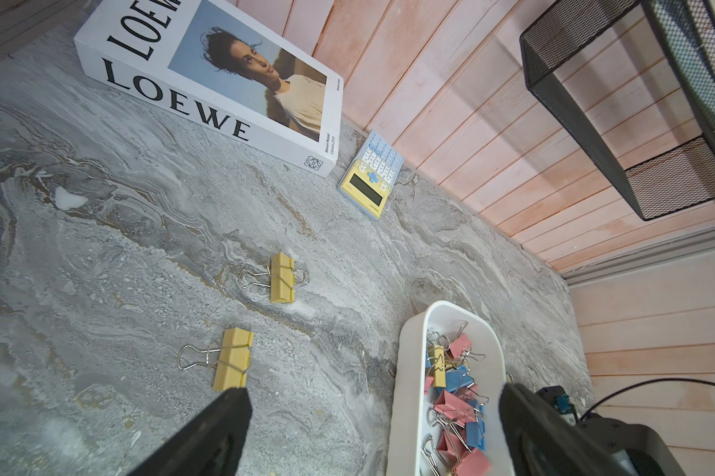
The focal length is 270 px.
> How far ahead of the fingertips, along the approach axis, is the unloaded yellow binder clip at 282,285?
roughly 17.7 centimetres
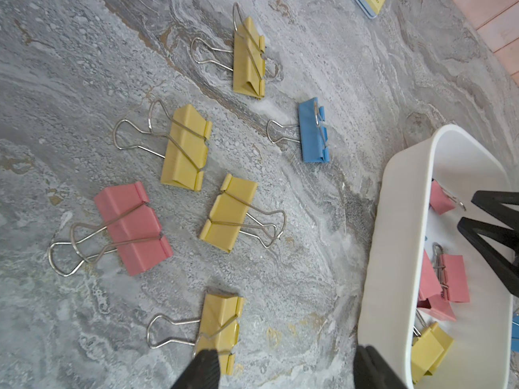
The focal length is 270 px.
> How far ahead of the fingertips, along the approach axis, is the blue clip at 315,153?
roughly 16.4 centimetres
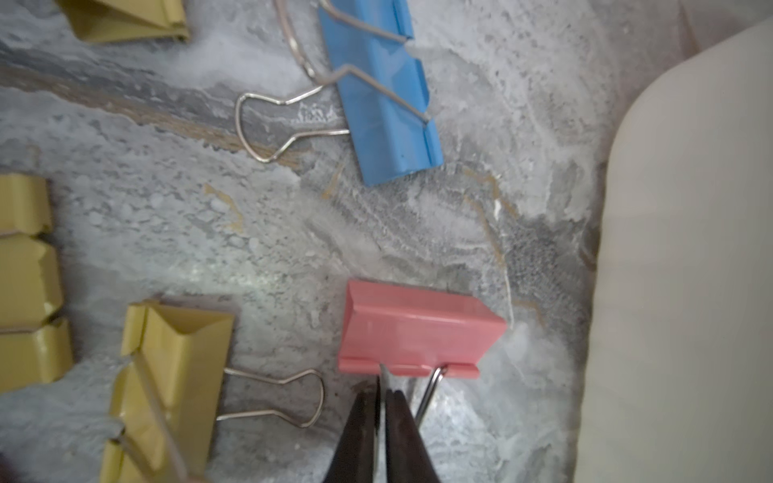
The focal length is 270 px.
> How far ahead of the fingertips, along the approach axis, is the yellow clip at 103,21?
roughly 2.0 centimetres
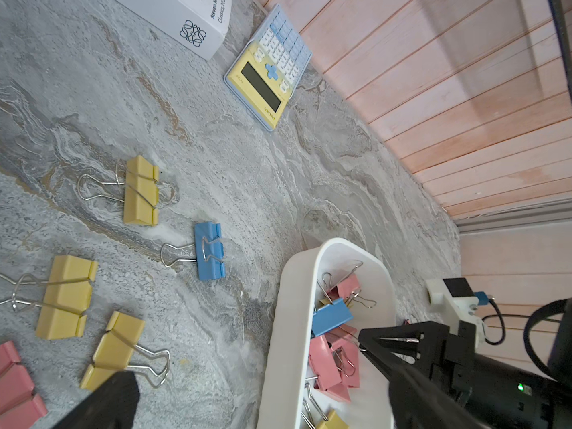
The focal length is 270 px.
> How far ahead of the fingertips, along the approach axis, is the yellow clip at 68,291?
roughly 8.0 centimetres
